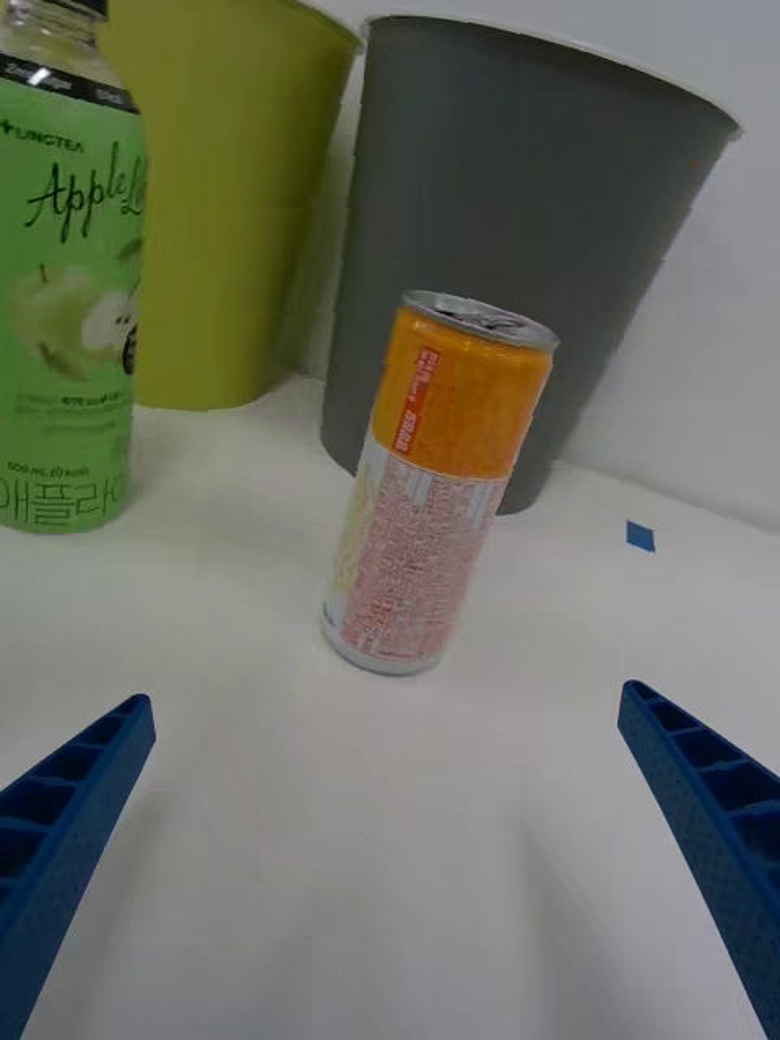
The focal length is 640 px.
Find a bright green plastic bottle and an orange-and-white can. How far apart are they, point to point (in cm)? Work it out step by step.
Bright green plastic bottle: at (64, 278), depth ≈ 21.9 cm
Orange-and-white can: at (433, 485), depth ≈ 20.2 cm
Gap in the image plane ≈ 14.6 cm
Depth gap = 21.9 - 20.2 = 1.7 cm
Total distance = sqrt(gap in the image plane^2 + depth gap^2) = sqrt(14.6^2 + 1.7^2) = 14.7 cm
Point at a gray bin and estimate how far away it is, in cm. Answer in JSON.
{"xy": [519, 229], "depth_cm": 29.6}
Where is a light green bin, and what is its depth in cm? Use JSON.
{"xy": [218, 177], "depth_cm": 34.2}
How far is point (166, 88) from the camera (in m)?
0.309
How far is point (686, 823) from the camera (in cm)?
11.3
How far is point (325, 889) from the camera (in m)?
0.167
